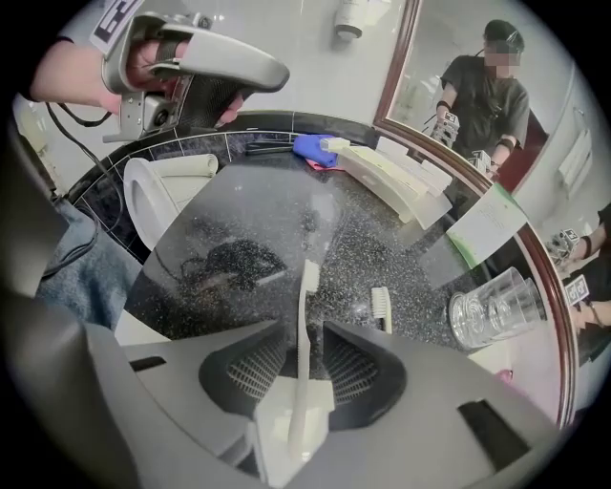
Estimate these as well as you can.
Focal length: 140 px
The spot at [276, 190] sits 23.6 cm from the camera.
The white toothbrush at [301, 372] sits 10.0 cm from the camera.
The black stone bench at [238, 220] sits 18.8 cm from the camera.
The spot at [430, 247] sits 19.9 cm from the camera.
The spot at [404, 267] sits 17.1 cm from the camera.
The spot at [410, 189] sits 19.6 cm from the camera.
